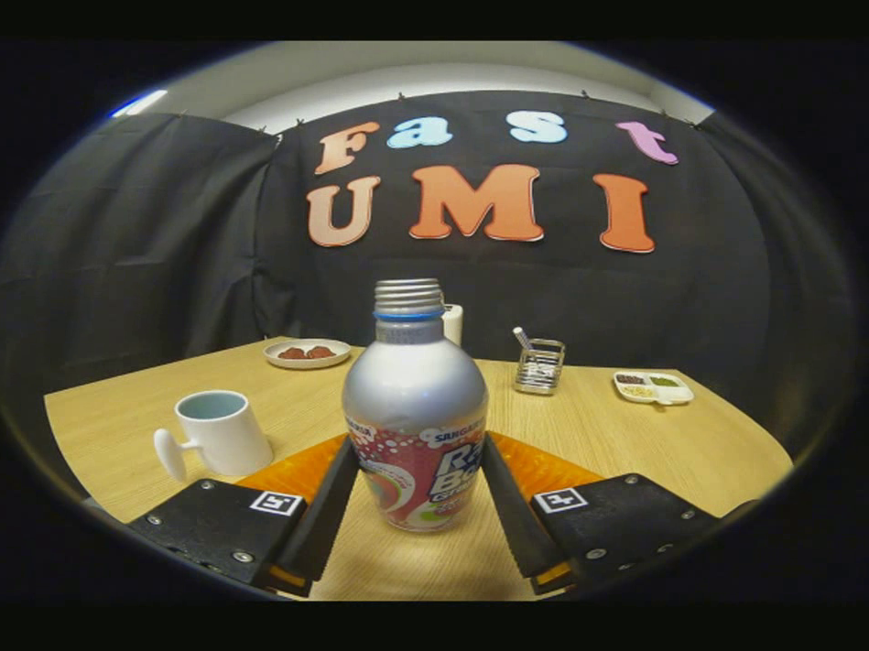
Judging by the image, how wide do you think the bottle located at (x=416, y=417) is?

5.8 centimetres

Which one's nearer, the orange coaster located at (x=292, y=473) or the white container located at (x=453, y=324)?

the orange coaster

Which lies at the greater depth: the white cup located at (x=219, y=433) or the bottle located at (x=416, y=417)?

the white cup

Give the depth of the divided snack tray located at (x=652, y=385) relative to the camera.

48.0 centimetres

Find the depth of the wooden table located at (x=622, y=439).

32.5 centimetres

